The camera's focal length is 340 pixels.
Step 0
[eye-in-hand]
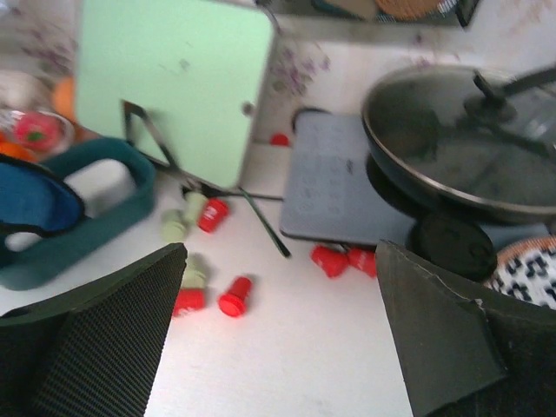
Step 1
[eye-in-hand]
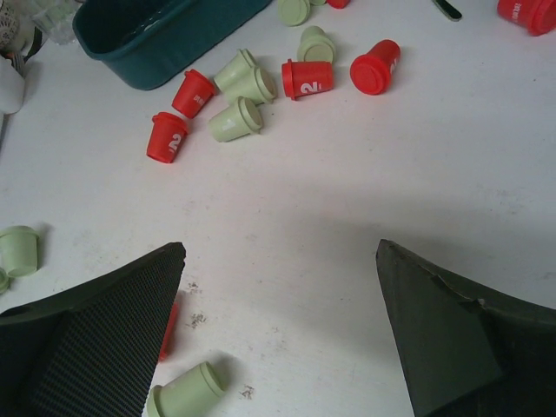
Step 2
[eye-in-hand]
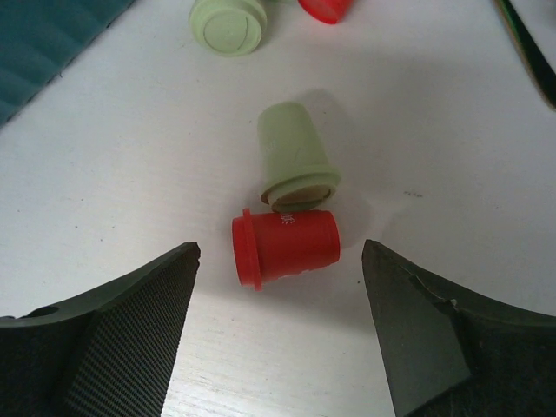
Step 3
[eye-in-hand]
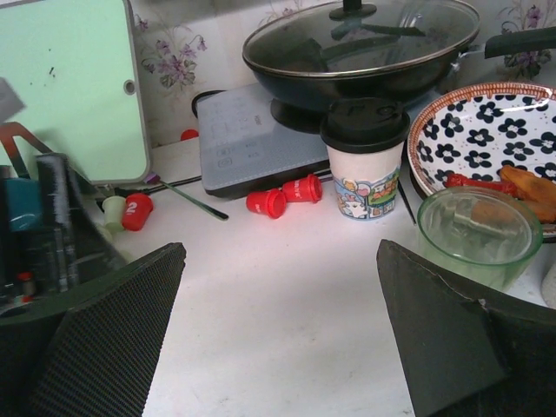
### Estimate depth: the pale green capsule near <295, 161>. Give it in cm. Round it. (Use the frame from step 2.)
14cm

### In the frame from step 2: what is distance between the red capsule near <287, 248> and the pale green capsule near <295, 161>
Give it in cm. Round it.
4cm

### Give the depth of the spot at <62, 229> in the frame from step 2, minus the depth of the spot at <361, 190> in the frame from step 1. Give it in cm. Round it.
-8cm

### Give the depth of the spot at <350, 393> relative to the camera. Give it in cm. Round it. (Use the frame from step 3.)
27cm

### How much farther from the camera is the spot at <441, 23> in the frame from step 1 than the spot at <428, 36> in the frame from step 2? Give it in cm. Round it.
14cm

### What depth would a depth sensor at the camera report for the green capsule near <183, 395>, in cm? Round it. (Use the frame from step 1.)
21cm

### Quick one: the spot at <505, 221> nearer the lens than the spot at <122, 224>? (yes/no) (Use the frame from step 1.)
yes

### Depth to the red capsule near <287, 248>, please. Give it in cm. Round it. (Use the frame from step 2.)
14cm

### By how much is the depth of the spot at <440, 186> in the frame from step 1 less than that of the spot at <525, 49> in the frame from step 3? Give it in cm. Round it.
11cm

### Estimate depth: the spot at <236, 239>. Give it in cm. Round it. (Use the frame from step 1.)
28cm

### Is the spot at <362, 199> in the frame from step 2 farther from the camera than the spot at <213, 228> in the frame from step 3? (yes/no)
no

